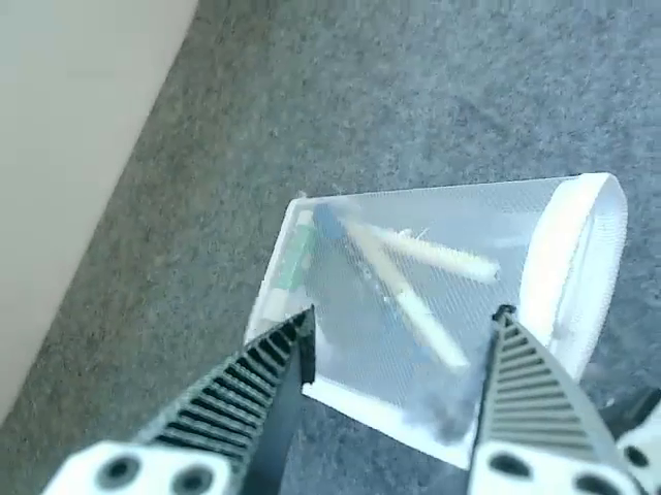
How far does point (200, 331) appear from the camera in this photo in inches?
14.24

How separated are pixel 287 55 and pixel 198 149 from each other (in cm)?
10.9

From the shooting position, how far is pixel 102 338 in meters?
0.402

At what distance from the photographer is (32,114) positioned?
0.382 meters

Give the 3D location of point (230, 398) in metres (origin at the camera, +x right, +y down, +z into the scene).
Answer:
(-0.020, 0.031, 0.094)

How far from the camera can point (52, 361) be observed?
421mm

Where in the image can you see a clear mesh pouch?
(352,339)

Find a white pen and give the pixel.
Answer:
[439,257]

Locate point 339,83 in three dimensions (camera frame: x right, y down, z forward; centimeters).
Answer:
(0.6, -12.5, 35.8)

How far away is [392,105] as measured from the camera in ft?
1.100

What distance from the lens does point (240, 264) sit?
0.360 metres

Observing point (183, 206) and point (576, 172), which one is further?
point (183, 206)

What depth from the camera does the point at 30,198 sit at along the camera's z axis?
40.3 cm

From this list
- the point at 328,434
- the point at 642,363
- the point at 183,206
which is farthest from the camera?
the point at 183,206

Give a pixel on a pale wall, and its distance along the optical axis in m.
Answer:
(73, 124), 0.413 m

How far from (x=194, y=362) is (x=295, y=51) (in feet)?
0.858

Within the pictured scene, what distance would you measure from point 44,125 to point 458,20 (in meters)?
0.340

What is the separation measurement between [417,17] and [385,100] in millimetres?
67

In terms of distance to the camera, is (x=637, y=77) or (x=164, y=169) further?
(x=164, y=169)

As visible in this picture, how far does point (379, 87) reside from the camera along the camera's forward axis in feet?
1.125
